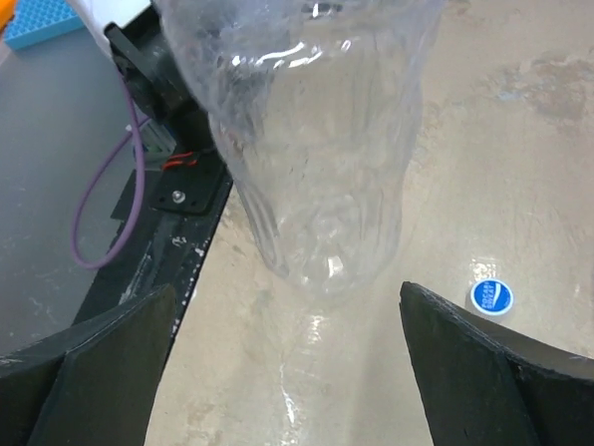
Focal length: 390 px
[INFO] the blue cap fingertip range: 8 in
